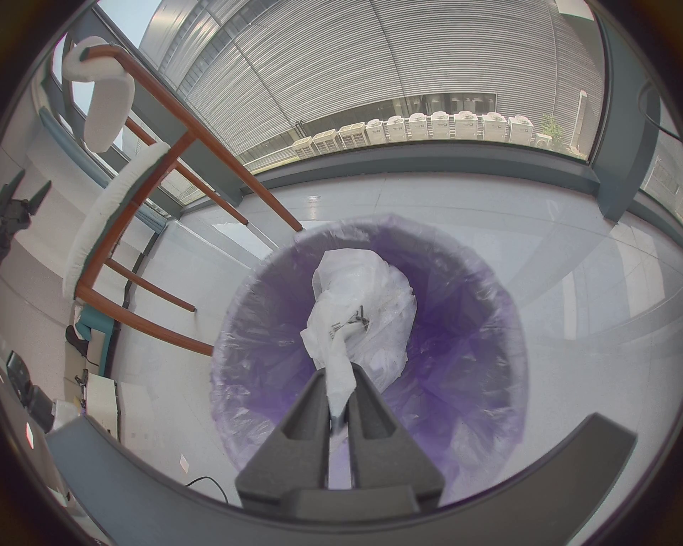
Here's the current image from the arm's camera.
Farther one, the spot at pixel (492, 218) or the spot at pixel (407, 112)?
spot at pixel (407, 112)

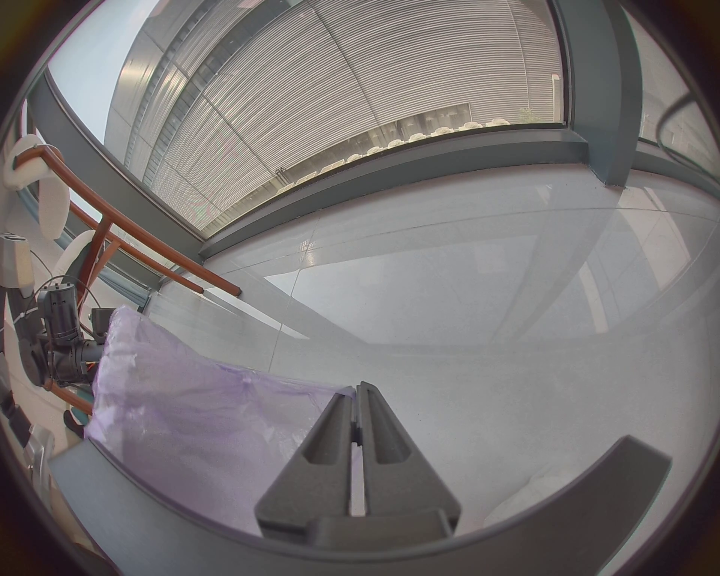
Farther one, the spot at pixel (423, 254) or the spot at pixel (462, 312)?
spot at pixel (423, 254)

